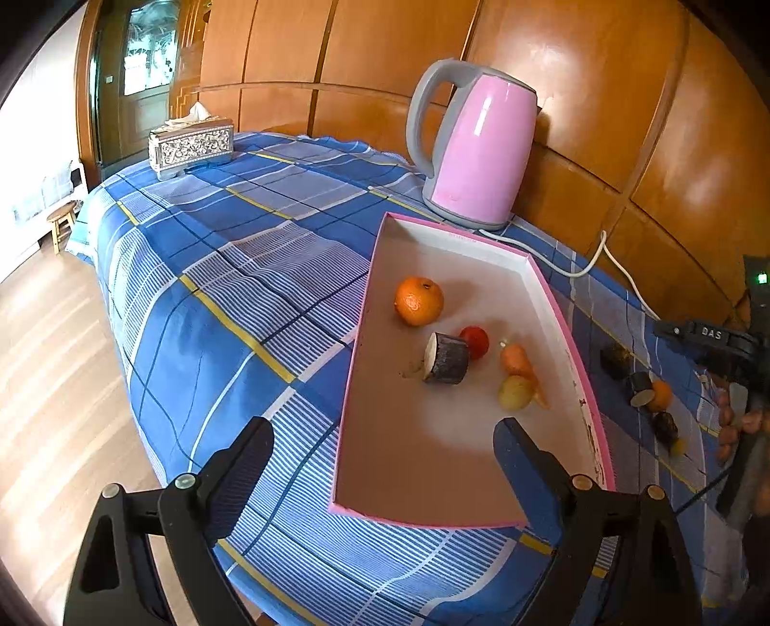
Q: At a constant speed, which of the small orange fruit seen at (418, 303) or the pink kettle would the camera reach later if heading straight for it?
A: the pink kettle
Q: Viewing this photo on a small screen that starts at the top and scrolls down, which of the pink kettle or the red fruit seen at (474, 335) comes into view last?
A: the red fruit
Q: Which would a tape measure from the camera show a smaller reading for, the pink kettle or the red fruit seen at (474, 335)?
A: the red fruit
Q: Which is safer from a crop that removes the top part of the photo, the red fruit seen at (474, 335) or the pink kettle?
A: the red fruit
